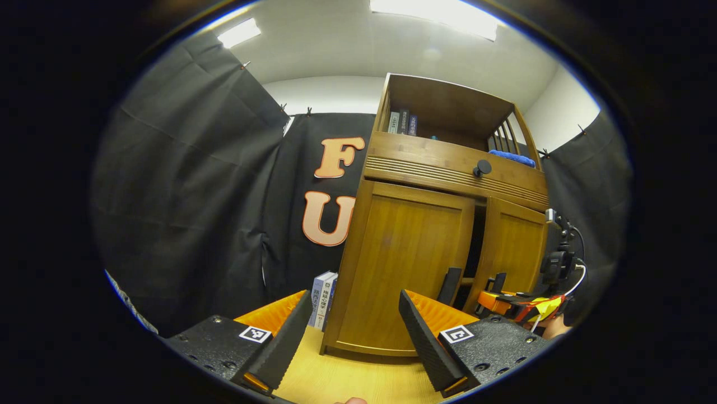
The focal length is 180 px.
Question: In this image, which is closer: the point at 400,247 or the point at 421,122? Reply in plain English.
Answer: Should be the point at 400,247.

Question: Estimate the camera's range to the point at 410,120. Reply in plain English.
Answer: The depth is 0.710m.

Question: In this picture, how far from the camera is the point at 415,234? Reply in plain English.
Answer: The camera is 0.370m from the point at 415,234.

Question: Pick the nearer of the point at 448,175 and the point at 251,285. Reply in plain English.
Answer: The point at 448,175 is nearer the lens.

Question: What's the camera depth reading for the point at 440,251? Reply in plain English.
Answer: The point at 440,251 sits about 0.354m away.

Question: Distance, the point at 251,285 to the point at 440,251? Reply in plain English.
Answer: That's roughly 0.902m.

